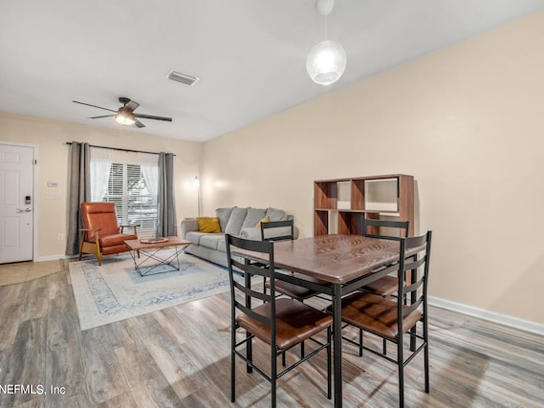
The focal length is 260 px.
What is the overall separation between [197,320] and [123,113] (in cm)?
313

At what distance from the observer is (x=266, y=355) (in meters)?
1.87

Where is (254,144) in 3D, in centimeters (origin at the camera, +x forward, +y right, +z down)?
(506, -35, -117)

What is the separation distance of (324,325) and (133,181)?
5.68 m

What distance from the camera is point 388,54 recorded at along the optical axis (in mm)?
2738

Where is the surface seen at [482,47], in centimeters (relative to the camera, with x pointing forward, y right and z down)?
(245, 197, -147)

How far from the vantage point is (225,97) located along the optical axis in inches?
152

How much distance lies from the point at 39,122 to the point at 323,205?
17.5 feet

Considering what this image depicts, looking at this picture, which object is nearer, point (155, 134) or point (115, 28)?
point (115, 28)

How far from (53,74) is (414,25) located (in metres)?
3.99

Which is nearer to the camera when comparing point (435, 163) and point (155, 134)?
point (435, 163)

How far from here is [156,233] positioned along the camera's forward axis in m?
5.68

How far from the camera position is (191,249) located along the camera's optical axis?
4.95 meters

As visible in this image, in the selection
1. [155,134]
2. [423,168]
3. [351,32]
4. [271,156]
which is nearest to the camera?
[351,32]

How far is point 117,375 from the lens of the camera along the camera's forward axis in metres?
1.66

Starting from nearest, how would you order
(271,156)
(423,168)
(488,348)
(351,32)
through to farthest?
(488,348) → (351,32) → (423,168) → (271,156)

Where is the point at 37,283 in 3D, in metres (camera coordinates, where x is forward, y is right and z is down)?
(3.40, -3.18, 1.08)

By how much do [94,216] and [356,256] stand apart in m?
4.97

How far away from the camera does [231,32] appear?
2368 mm

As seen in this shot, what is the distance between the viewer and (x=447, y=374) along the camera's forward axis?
1699mm

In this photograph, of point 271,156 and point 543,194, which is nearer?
point 543,194

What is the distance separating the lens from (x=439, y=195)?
107 inches

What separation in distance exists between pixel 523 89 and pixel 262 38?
2.34 meters
